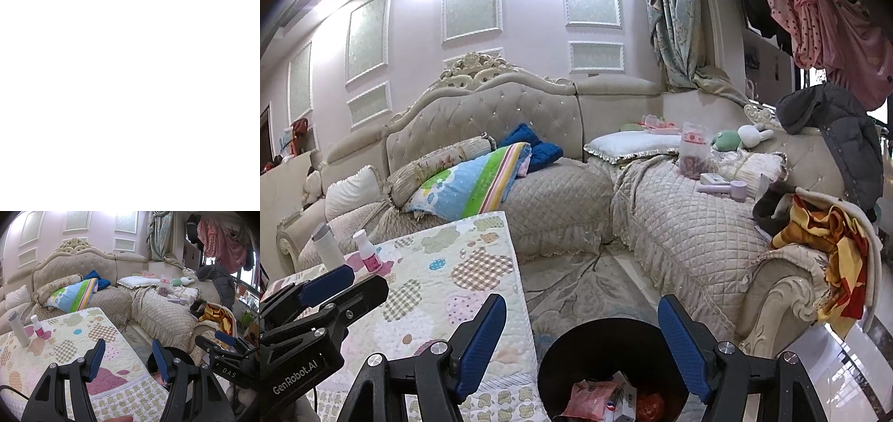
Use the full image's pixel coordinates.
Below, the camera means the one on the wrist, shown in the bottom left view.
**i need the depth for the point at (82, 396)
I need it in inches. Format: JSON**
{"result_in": 1.7}

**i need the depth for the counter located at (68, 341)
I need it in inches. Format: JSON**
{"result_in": 14.1}

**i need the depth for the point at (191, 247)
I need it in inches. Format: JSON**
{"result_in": 81.1}

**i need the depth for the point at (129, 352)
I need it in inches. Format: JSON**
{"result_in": 13.7}

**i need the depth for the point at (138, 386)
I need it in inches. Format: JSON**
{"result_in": 9.1}

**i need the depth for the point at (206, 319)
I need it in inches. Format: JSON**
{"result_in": 23.0}

